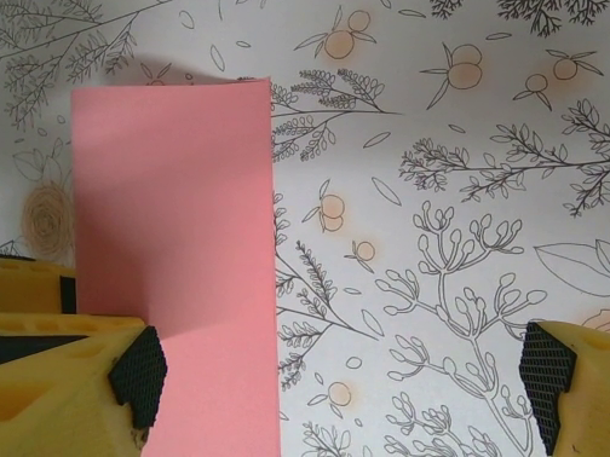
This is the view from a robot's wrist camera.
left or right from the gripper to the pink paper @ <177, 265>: left
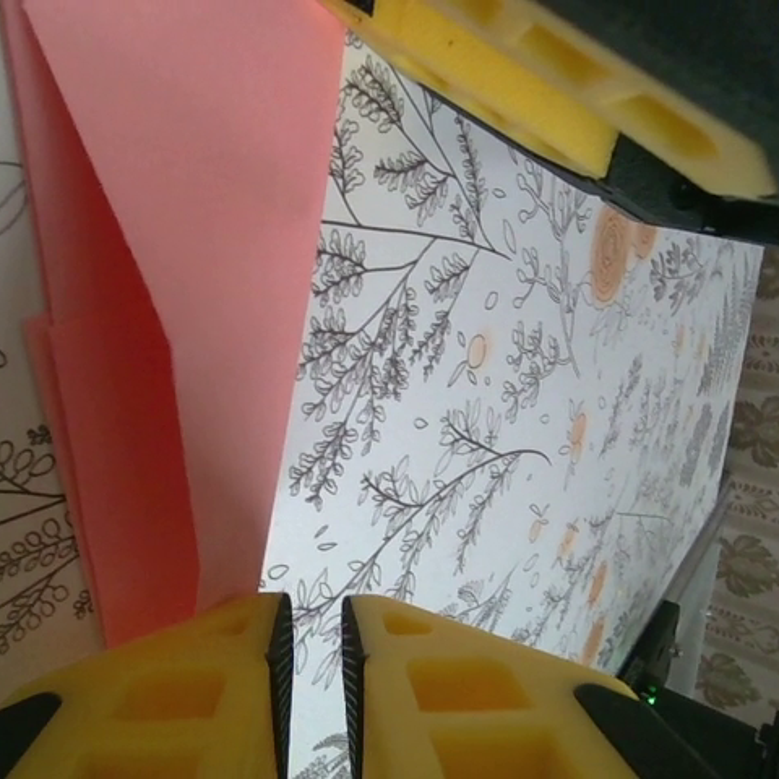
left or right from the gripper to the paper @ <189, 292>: left
